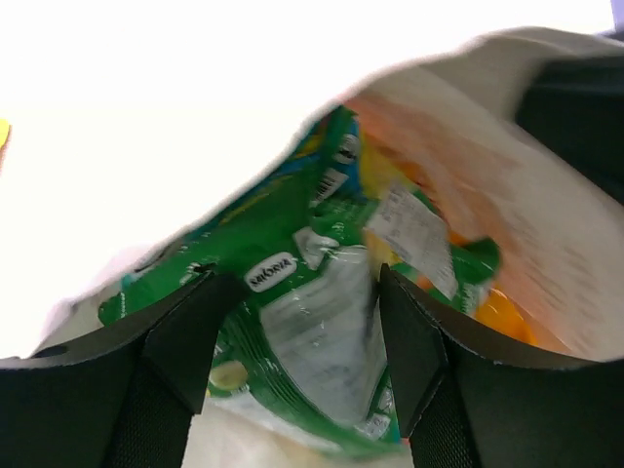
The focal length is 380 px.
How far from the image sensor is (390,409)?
0.512ft

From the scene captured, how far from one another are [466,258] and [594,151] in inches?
4.62

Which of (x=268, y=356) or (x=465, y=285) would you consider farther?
(x=465, y=285)

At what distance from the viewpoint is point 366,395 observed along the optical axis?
14.8 centimetres

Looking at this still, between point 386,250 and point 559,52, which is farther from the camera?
point 386,250

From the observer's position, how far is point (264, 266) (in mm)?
137

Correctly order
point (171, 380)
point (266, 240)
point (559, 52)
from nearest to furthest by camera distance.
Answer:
point (559, 52), point (171, 380), point (266, 240)

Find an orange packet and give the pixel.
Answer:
[499, 314]

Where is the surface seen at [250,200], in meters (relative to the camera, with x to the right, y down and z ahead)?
(-0.025, -0.013, 0.140)

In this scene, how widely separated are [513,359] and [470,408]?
0.040 feet

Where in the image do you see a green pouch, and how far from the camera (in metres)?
(312, 341), 0.140 metres

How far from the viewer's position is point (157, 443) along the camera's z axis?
0.09m

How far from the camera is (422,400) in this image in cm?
9.6

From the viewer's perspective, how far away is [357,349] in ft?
0.46

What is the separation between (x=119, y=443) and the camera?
0.07m

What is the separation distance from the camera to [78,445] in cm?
6.2

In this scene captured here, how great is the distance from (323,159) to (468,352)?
9.3 cm

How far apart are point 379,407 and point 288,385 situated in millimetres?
39

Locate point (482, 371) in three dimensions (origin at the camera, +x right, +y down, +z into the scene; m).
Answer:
(0.028, 0.023, 0.065)
